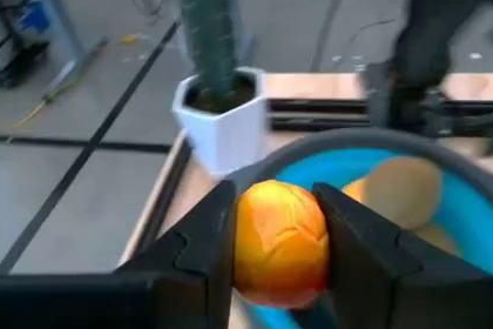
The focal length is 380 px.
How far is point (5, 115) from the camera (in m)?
2.572
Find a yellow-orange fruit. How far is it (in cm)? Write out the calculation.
Position in the image: (281, 255)
Opposite edges: (278, 306), (285, 183)
Apparent span = sqrt((285 - 278)^2 + (306 - 183)^2) = 123 px
True span ≈ 2.9 cm
Depth = focal length * true span / apparent span = 380 * 2.9 / 123 = 9.0 cm
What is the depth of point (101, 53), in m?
3.061
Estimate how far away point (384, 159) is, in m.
0.321
